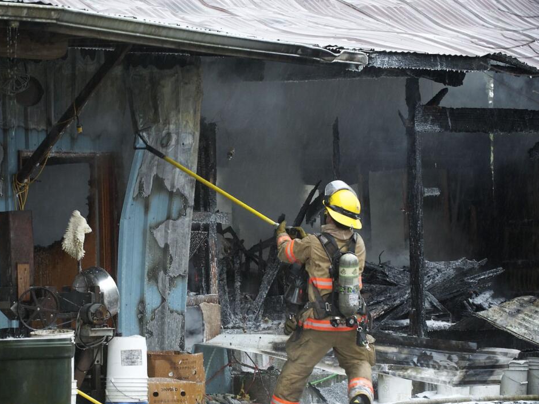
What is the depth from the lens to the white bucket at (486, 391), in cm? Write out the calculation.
Opposite edges: (469, 391), (500, 389)
True size across the view ~ 35.3 cm
Size in the image = sqrt((500 - 469)**2 + (391 - 389)**2) = 31 px
Focal length ~ 1860 px
Depth = focal length * true size / size in the image = 1860 * 35.3 / 31 = 2118.0 cm
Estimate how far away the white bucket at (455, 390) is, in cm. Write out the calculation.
Opposite edges: (436, 389), (469, 391)
True size across the view ~ 37.9 cm
Size in the image = sqrt((469 - 436)**2 + (391 - 389)**2) = 33 px
Depth = focal length * true size / size in the image = 1860 * 37.9 / 33 = 2136.2 cm
